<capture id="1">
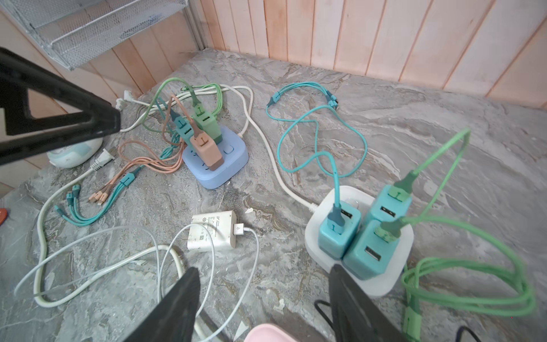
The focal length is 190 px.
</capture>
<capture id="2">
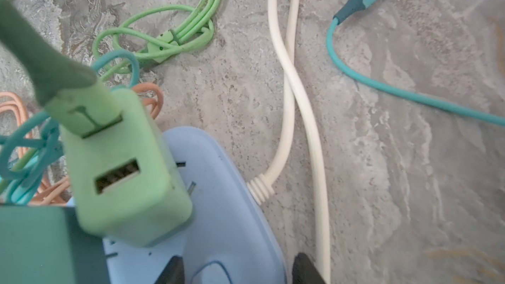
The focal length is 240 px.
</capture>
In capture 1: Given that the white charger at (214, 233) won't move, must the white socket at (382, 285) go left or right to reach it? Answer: left
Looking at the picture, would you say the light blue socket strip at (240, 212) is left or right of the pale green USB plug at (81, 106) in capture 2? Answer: right
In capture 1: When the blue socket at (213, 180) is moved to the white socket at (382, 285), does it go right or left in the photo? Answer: right
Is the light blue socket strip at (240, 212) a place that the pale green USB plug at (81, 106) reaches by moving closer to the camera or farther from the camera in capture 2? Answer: farther
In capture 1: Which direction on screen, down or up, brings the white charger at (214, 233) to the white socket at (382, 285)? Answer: down
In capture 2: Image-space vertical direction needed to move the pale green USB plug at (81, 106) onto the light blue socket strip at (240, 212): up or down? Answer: down
